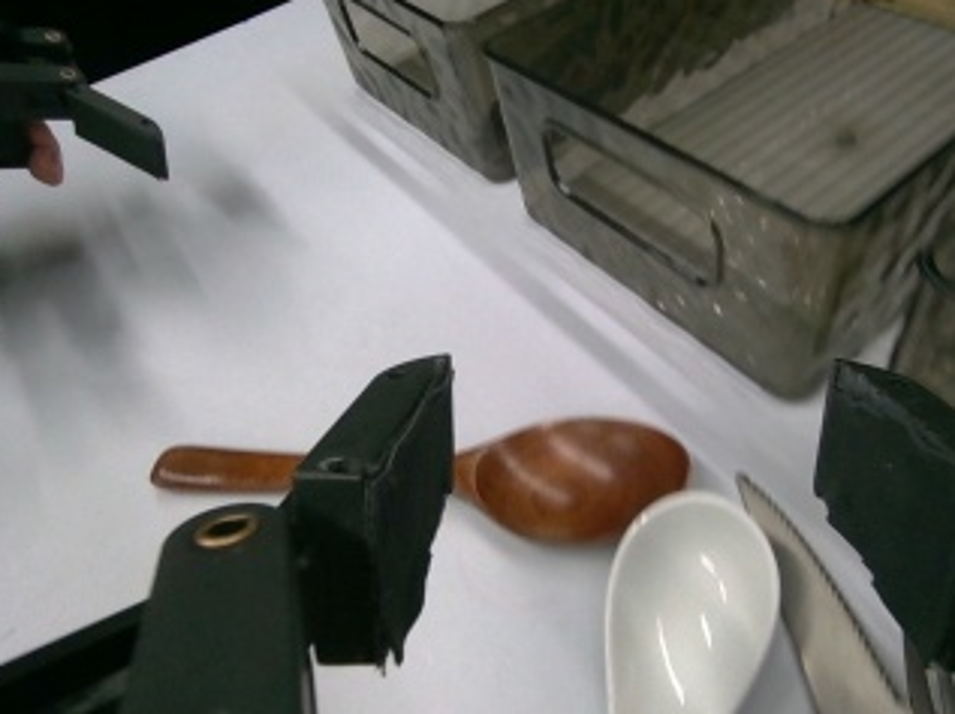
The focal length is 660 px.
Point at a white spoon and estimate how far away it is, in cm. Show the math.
Location: (694, 585)
Endpoints: (607, 602), (778, 602)
Span in the image = 778 − 607 = 171 px
True span ≈ 4.2 cm
Depth = focal length × true span ÷ span in the image = 660 × 4.2 ÷ 171 = 16.2 cm
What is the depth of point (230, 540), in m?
0.062
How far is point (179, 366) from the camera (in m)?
0.266
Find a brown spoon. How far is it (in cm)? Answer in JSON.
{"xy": [564, 477], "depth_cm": 18.6}
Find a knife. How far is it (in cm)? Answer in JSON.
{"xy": [851, 679], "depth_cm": 15.8}
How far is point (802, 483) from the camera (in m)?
0.193
